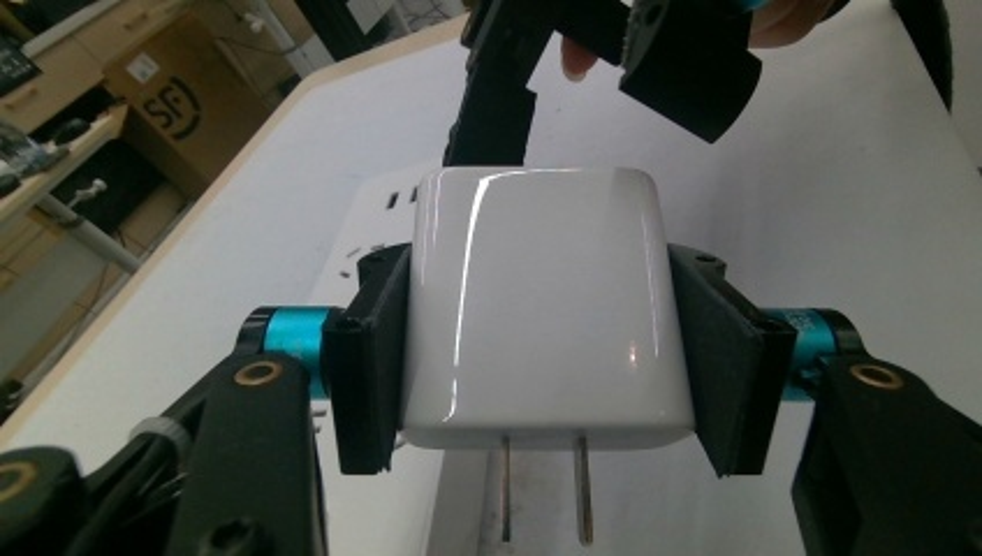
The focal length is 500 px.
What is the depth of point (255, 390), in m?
0.067
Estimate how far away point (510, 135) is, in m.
0.152
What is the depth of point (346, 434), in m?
0.081
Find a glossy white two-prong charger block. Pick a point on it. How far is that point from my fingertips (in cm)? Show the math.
Where the fingertips would meet: pixel (536, 306), depth ≈ 11.2 cm
Glossy white two-prong charger block: pixel (547, 362), depth ≈ 8.8 cm
Ahead = object depth - fingertip depth = 8.8 - 11.2 = -2.4 cm
Right of the fingertips ≈ 0.0 cm
Down from the fingertips ≈ 0.8 cm
Distance = √(ahead² + right² + down²) = √((-2.4)² + 0.0² + 0.8²) = 2.5 cm
